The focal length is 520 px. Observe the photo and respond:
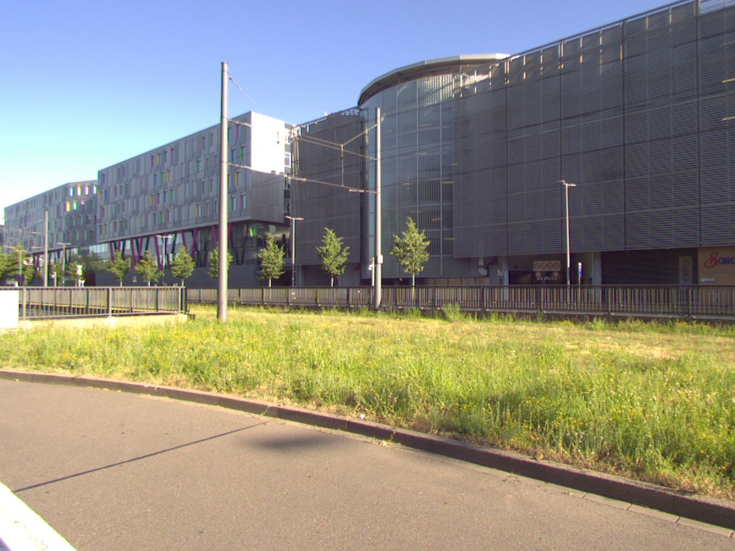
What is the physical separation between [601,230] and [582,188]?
3.86m

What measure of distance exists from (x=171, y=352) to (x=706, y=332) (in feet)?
47.0

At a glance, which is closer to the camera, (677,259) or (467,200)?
(677,259)

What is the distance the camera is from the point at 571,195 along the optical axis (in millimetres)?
44904

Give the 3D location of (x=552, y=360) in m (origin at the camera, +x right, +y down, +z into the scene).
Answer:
(3.32, 1.48, 9.23)

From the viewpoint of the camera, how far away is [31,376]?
333 inches

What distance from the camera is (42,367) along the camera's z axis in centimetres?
912

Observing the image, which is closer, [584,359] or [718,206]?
[584,359]

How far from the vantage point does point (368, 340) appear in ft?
43.6

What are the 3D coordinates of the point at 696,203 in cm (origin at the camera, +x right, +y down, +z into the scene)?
(2485, -527, 3823)

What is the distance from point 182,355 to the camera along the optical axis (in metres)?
9.85

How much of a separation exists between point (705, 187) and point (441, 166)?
80.9 feet

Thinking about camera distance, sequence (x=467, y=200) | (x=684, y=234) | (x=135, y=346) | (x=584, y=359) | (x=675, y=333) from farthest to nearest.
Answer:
(x=467, y=200) > (x=684, y=234) > (x=675, y=333) > (x=135, y=346) > (x=584, y=359)

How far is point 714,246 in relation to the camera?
37.5 meters

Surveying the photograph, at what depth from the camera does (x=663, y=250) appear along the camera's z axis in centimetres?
3983

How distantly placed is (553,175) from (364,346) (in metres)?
39.9

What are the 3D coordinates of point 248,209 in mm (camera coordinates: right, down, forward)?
(-18052, -9827, 79739)

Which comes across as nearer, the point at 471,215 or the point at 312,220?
the point at 471,215

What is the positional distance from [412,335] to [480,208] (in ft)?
126

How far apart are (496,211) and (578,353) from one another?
4093 cm

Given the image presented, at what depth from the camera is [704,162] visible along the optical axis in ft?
125

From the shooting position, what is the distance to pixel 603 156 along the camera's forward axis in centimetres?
4303

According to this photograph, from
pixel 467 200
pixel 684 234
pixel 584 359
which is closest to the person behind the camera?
pixel 584 359
